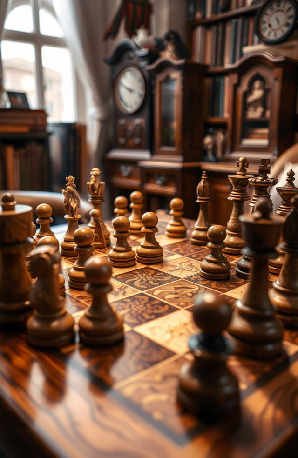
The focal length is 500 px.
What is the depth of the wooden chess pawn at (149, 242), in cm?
49.8
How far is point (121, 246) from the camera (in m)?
0.486
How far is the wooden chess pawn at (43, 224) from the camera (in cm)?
50.8
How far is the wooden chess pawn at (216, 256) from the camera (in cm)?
45.3
